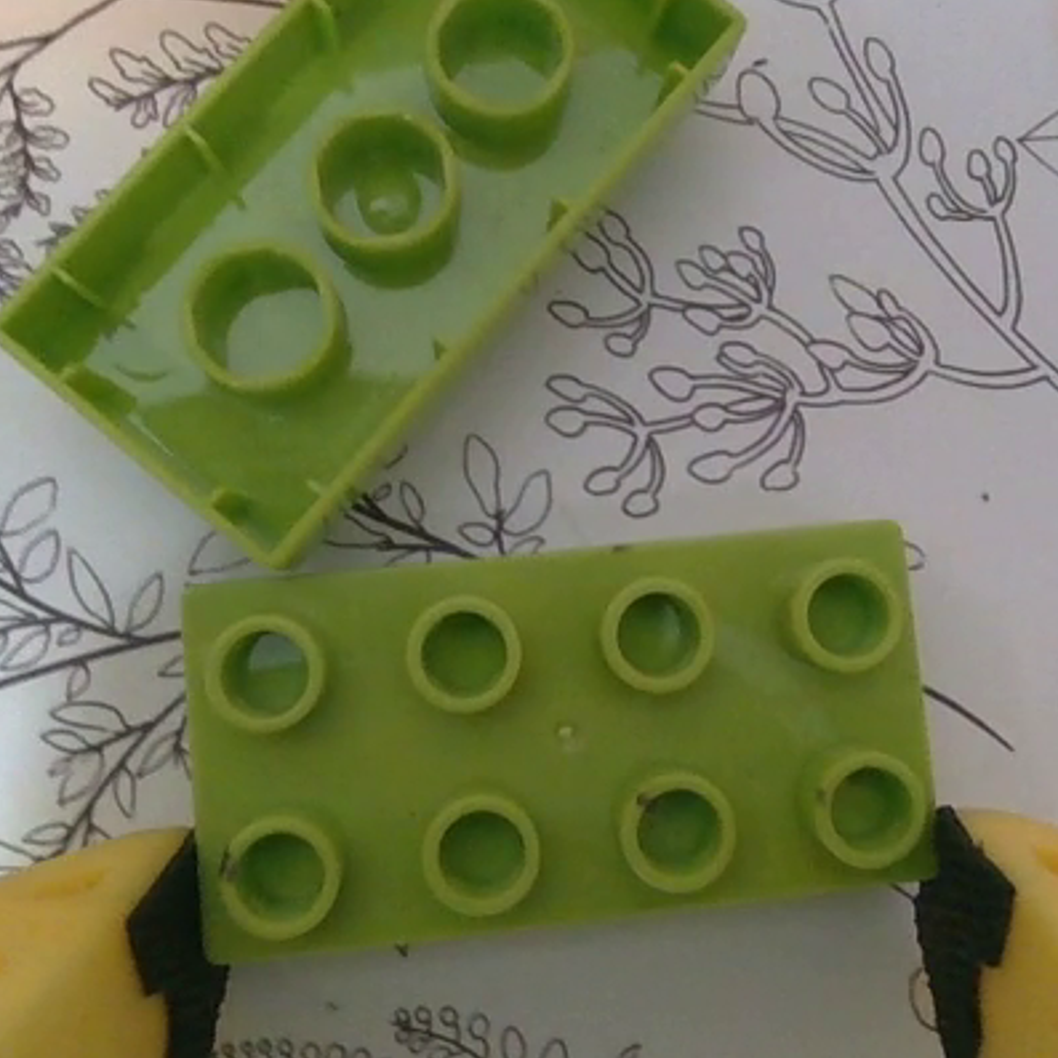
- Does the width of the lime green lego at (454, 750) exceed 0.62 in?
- yes
